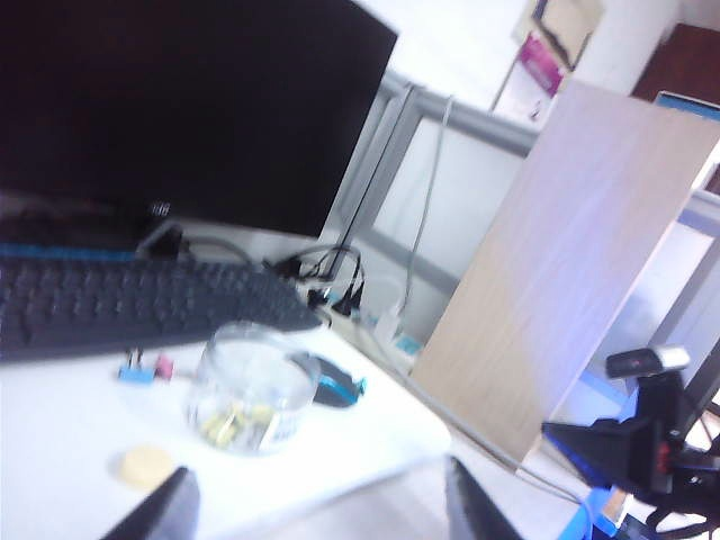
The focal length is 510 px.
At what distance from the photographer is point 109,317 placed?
45.4cm

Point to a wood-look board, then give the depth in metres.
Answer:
[563, 259], 0.685 metres

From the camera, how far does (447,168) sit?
0.908 m

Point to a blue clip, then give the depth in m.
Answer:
(136,374), 0.426 m

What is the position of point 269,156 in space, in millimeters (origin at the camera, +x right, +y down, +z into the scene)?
(-128, -147, 654)

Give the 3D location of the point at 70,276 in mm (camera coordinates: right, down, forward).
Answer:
(-275, 4, 473)

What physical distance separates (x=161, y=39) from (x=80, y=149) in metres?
0.131

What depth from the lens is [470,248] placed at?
2.879 ft

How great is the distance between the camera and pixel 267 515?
0.366 meters

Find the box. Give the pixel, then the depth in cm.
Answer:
[250, 388], 38.6 cm

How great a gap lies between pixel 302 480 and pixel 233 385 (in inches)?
3.90

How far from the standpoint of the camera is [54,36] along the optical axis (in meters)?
0.435

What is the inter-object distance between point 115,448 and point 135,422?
0.104 ft

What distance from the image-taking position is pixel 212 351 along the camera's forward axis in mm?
402

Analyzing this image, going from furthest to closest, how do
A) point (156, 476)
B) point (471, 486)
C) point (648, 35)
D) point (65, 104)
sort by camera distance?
point (648, 35), point (65, 104), point (156, 476), point (471, 486)

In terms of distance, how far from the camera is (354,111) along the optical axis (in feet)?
2.348

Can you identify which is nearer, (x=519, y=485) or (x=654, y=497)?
(x=654, y=497)

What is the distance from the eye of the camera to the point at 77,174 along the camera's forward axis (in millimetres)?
506

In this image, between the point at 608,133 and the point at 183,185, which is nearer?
the point at 183,185

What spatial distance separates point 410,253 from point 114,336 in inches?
22.99
